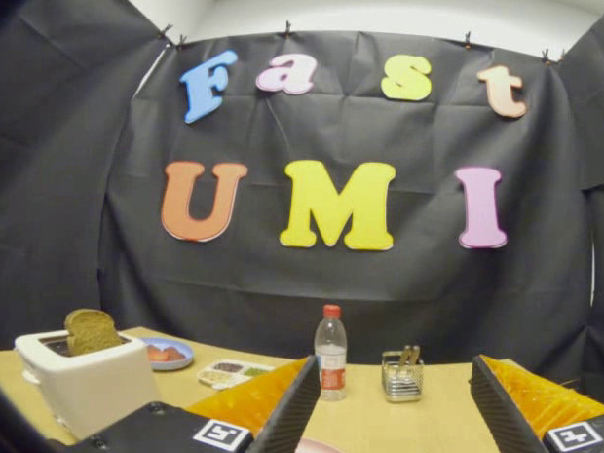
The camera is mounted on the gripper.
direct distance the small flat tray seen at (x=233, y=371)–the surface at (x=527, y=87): 151 centimetres
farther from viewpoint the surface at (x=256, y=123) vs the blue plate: the surface at (x=256, y=123)
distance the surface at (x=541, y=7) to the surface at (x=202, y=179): 223 centimetres
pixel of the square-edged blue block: no square-edged blue block in view
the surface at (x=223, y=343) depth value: 95 centimetres
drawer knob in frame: no
